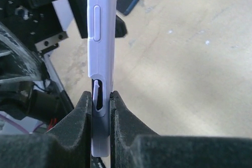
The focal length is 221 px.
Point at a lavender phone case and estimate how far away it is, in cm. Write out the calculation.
Pixel: (102, 24)
Opposite edges: (87, 52), (113, 52)
Apparent size = 113 - 87 = 26 px
Real size ≈ 1.4 cm
Depth = focal length · real size / apparent size = 221 · 1.4 / 26 = 11.9 cm
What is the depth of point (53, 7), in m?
0.250
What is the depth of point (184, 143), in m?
0.034
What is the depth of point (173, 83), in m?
0.300
